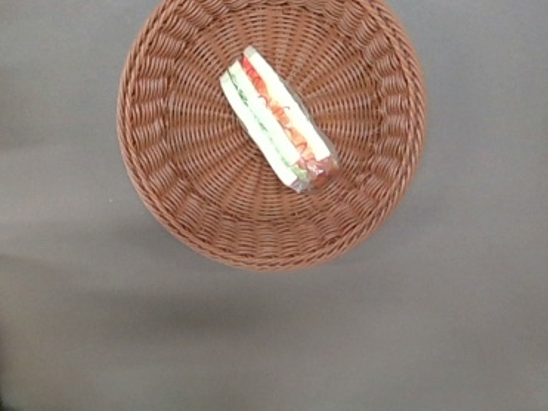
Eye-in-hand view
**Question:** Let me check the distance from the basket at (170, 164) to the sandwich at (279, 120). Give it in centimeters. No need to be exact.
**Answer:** 15 cm.

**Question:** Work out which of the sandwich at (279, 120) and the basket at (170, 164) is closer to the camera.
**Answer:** The sandwich.

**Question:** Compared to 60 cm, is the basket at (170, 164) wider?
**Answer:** No.

